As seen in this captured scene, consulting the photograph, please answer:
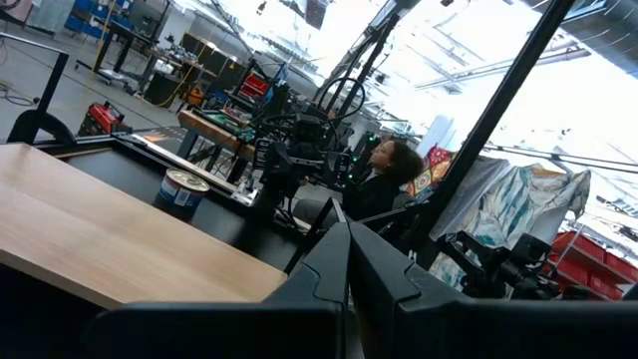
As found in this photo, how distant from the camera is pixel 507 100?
76.2 cm

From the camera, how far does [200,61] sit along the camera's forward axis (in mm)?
3998

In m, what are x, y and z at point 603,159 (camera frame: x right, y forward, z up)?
(2.255, 2.549, 0.186)

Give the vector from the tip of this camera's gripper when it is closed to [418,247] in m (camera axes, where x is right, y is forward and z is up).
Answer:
(0.237, 0.710, -0.147)

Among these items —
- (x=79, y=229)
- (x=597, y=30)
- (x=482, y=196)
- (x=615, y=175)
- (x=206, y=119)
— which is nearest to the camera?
(x=79, y=229)

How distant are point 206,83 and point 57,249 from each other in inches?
161.82

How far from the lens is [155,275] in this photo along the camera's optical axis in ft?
1.089

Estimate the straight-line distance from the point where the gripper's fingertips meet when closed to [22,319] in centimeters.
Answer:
32.3

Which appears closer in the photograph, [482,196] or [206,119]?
[206,119]

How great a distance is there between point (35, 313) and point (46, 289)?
0.031 metres

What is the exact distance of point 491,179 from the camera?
3.623 meters

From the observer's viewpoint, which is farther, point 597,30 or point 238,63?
point 238,63

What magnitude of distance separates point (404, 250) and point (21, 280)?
0.722 metres

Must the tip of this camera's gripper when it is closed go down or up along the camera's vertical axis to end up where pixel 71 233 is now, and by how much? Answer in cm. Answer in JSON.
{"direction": "down", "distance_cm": 3.3}

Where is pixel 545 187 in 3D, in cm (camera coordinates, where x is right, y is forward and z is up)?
(194.4, 276.8, -4.8)

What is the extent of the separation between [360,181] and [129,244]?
76.04 inches

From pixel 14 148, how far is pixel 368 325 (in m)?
0.531

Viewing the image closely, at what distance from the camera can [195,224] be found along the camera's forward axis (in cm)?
59.4

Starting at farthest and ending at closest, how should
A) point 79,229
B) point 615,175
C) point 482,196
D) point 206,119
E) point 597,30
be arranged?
point 482,196 → point 615,175 → point 206,119 → point 597,30 → point 79,229

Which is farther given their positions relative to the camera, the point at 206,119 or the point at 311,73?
the point at 311,73

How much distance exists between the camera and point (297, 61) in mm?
3853

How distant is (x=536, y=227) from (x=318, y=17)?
10.237 feet

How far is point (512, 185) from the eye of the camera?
3.219 meters

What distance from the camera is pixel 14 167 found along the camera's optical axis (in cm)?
37.5

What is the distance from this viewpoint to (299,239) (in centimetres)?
79.5

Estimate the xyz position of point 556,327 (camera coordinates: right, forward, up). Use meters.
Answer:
(0.026, 0.035, -0.016)

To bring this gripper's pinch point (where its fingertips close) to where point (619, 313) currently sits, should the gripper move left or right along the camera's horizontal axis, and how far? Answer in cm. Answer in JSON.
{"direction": "right", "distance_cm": 2.2}
